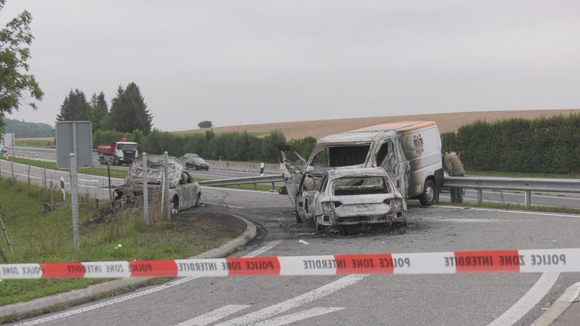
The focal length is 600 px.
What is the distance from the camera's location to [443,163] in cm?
1866

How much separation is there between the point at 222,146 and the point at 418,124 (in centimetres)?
4375

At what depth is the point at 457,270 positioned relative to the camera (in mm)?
5332

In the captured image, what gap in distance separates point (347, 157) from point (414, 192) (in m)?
2.39

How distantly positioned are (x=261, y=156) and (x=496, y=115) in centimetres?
2641

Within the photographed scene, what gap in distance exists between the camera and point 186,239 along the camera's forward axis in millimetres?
10844

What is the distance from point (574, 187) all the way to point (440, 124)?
4635 centimetres

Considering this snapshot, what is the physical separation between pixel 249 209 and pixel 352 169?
553 centimetres

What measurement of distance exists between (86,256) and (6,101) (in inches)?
639

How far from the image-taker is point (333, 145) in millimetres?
15039

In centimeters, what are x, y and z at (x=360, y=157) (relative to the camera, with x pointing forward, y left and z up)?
(1680, -197, 16)

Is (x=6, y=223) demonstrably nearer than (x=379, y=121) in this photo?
Yes

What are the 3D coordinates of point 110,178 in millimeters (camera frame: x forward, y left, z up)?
(18078, 5419, -464)

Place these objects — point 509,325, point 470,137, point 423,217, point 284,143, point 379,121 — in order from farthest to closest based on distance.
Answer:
point 379,121 → point 284,143 → point 470,137 → point 423,217 → point 509,325

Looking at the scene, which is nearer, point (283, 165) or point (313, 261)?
point (313, 261)

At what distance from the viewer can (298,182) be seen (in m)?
15.1

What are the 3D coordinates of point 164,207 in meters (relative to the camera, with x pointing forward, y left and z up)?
(13.62, 2.86, -1.01)

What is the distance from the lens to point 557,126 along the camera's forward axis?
3244 centimetres

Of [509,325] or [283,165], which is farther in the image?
[283,165]

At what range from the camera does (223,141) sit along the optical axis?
5931 cm

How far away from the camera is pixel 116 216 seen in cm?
1359

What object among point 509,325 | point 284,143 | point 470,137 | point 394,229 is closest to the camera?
point 509,325

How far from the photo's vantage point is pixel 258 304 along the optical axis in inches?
254
